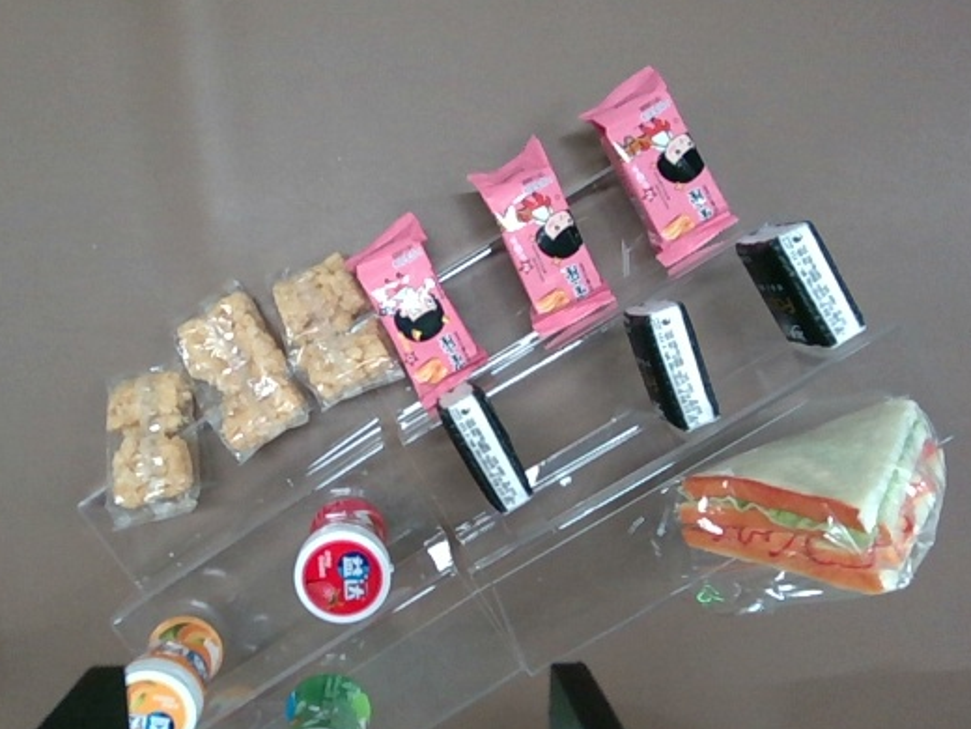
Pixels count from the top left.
- object width the sandwich seen at (833, 501) (inches): 3
